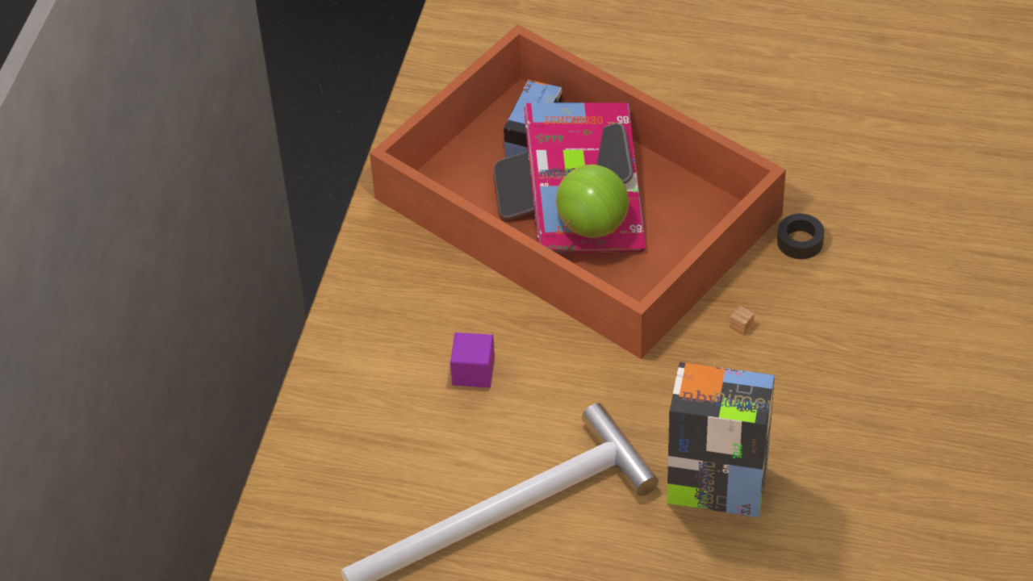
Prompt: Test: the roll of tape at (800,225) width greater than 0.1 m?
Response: no

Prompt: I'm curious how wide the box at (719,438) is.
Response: 0.10 m

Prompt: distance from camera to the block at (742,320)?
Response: 2.53 m

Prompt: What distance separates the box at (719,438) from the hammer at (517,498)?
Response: 0.22 m

